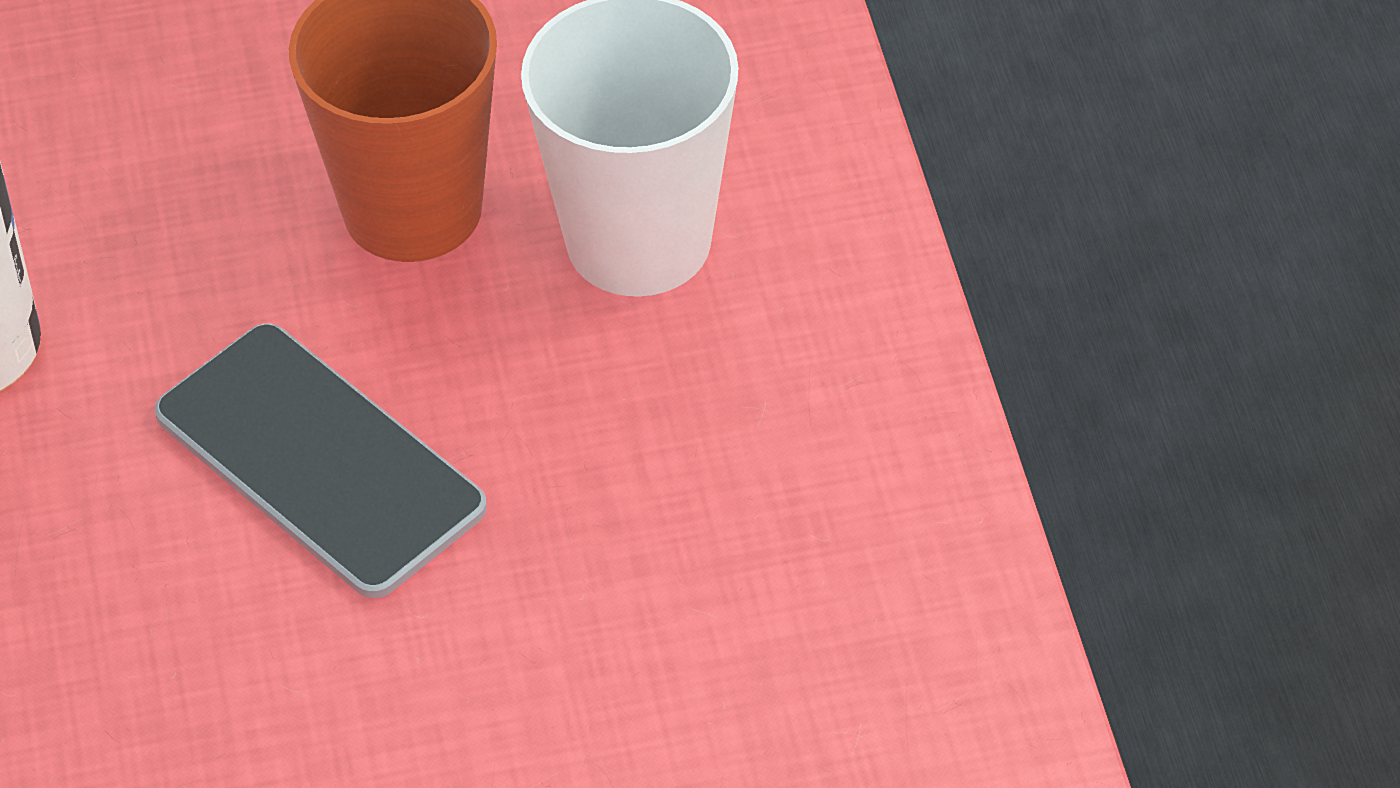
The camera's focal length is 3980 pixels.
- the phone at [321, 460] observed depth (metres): 1.67
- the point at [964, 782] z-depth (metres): 1.57
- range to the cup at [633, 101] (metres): 1.73
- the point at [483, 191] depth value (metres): 1.75
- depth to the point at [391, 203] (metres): 1.70
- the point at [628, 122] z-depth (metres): 1.74
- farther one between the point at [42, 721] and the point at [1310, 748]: point at [1310, 748]
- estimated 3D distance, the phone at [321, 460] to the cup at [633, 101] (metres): 0.21
